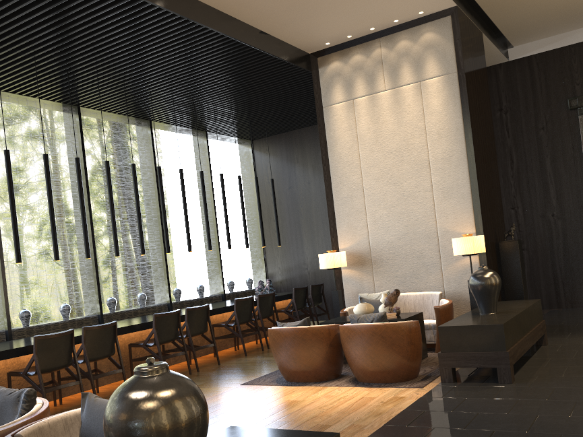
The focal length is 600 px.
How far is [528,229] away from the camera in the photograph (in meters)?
9.98

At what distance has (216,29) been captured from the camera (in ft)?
22.4

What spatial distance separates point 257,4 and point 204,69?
60.2 inches

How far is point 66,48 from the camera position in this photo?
6.82 meters

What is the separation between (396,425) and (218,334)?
5363mm

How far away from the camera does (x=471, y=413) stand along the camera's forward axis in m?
4.28

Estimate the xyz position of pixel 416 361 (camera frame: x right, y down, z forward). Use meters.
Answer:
(1.19, 1.36, 5.59)

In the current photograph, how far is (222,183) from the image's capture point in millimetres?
9872

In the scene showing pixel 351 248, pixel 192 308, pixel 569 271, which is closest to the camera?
pixel 192 308

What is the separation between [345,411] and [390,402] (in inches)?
15.7

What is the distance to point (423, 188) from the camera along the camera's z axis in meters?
7.82

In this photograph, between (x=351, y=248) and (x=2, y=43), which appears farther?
(x=351, y=248)

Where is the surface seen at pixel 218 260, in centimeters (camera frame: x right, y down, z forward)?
(-141, 81, 1144)

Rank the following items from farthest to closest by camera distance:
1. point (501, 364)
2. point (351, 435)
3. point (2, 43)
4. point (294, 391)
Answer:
point (2, 43), point (294, 391), point (501, 364), point (351, 435)

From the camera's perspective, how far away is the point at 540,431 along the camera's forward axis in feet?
12.2

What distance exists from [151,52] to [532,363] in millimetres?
5536

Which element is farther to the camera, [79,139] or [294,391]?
[79,139]

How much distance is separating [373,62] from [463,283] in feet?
10.4

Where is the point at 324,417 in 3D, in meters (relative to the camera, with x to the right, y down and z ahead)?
(0.26, 1.58, 4.63)

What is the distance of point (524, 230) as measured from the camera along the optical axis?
1002 cm

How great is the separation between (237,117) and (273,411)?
679 centimetres

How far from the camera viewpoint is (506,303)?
21.9 ft

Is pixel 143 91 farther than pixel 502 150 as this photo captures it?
No
